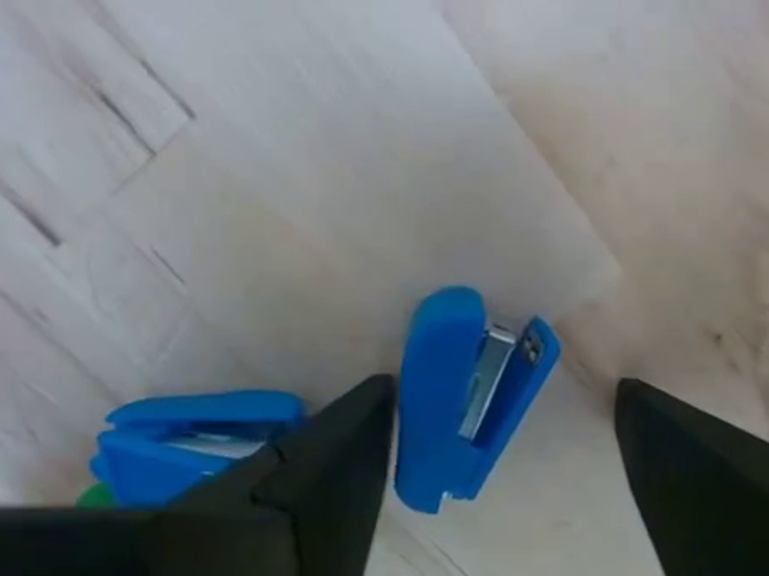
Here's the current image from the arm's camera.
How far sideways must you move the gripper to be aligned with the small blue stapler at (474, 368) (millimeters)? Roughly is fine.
left: 7mm
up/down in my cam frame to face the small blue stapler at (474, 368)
up
